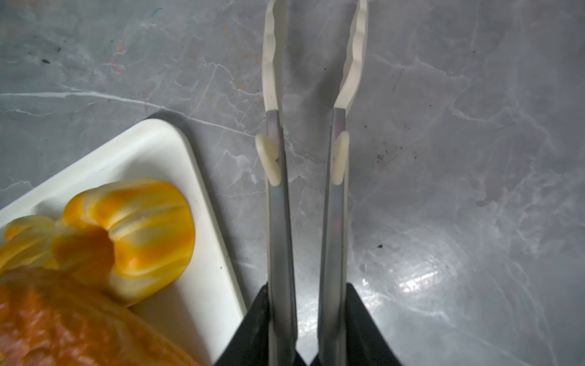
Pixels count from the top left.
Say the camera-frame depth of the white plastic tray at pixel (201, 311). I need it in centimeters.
17.3 cm

